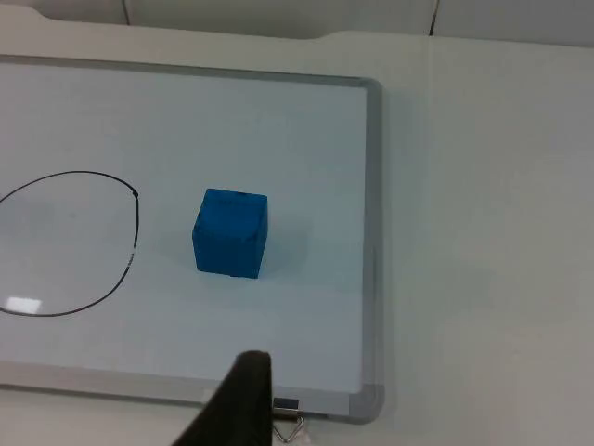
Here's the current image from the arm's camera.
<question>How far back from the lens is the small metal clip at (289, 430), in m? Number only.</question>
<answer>0.380</answer>
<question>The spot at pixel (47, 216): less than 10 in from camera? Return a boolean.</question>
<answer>False</answer>
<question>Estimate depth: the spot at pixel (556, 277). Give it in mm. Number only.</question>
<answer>459</answer>
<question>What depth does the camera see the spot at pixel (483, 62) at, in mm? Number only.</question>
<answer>654</answer>
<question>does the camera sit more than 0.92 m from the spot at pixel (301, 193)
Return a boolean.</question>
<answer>False</answer>
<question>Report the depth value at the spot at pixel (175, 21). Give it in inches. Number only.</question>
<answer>29.0</answer>
